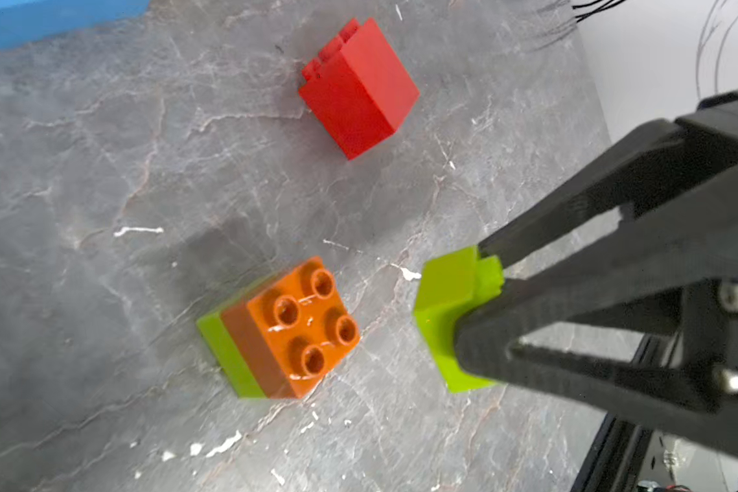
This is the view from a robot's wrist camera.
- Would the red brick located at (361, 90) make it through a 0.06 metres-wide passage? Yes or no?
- yes
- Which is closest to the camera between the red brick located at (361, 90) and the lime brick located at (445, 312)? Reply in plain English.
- The lime brick is closer.
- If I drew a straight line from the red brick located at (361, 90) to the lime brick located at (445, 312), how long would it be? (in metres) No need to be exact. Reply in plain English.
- My estimate is 0.10 metres.
